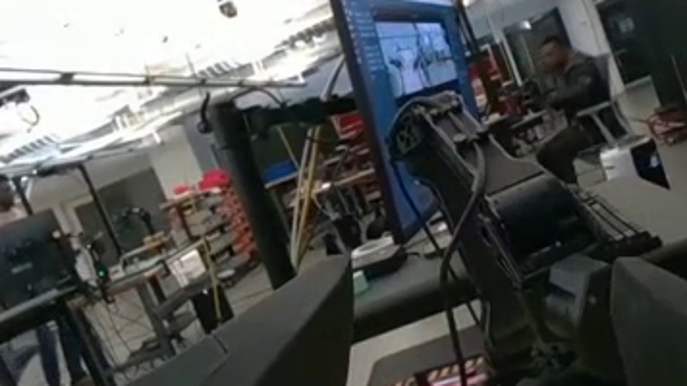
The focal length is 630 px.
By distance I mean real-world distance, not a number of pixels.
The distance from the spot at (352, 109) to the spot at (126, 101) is 449 cm.
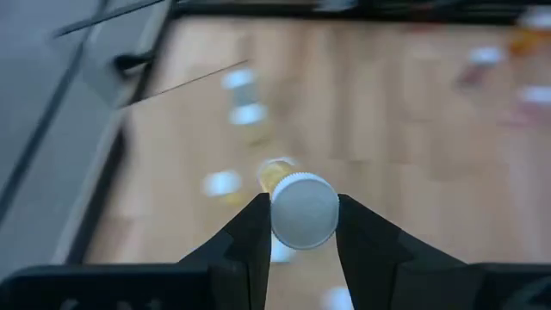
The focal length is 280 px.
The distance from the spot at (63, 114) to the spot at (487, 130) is 182 cm.
